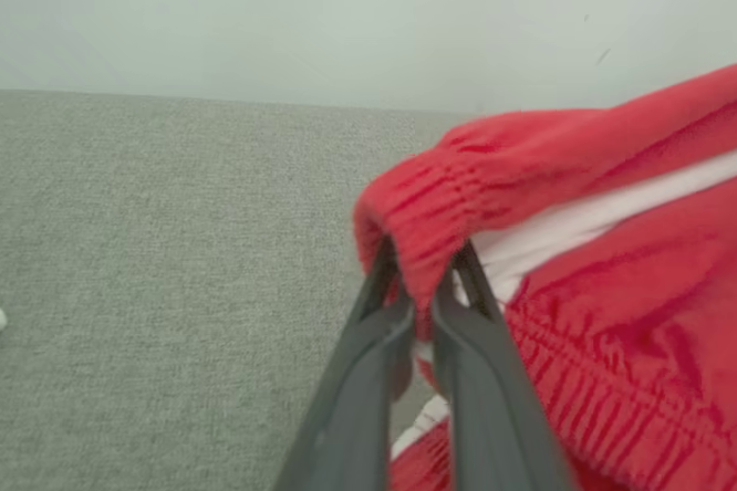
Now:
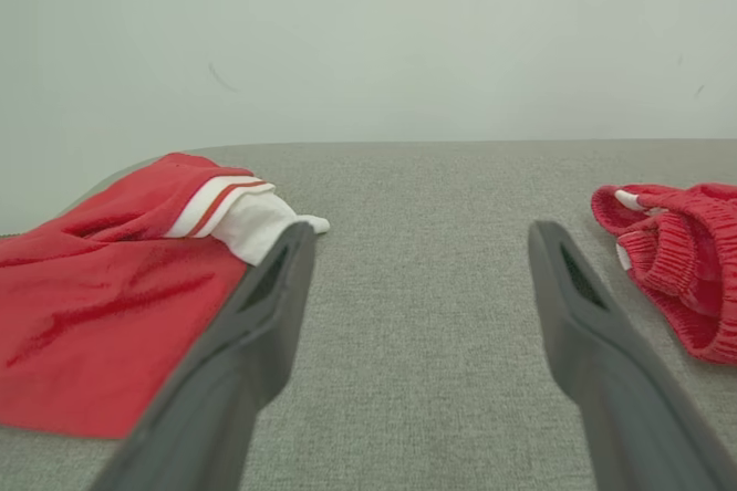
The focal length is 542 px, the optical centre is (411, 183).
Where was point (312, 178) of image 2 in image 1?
[16, 180]
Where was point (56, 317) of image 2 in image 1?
out of view
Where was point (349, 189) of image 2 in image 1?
[83, 212]
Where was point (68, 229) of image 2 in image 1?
out of view
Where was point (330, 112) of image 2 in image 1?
[107, 39]
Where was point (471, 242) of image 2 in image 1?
[306, 356]
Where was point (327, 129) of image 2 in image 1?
[102, 65]
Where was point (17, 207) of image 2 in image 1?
out of view
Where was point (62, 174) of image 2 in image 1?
out of view
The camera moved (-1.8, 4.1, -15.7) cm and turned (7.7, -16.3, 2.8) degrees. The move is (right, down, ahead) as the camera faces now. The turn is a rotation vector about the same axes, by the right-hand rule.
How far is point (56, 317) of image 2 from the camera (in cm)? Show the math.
In image 1: out of view, so can't triangulate
Depth ≈ 22.6 cm
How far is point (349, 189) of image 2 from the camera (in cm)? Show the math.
In image 1: (83, 212)
Lens distortion: small
With the camera's turn undone = (83, 212) rotated by (-7.7, 16.3, -2.8) degrees = (267, 290)
Parallax in y = 290 − 189 = 101 px
Pixels from centre = 290 − 183 = 107 px
Depth = (focal length × move down − pixels from centre × move ahead) ÷ parallax = (542 × 4.1 − 107 × (-15.7)) ÷ 101 = (2222.2 − (-1679.9)) ÷ 101 = 3902.1 ÷ 101 = 38.6 cm
